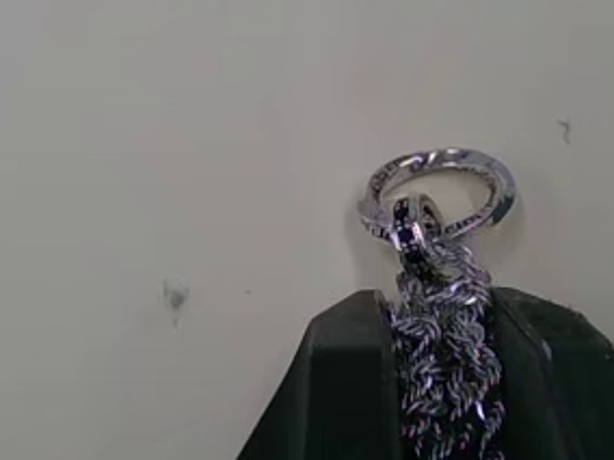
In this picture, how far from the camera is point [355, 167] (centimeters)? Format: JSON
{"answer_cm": 12.4}
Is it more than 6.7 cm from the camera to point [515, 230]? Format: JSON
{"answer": true}
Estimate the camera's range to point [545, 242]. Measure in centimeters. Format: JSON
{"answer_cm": 11.1}
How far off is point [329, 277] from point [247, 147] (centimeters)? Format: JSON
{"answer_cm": 2.8}
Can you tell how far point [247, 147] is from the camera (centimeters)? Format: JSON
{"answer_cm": 13.0}
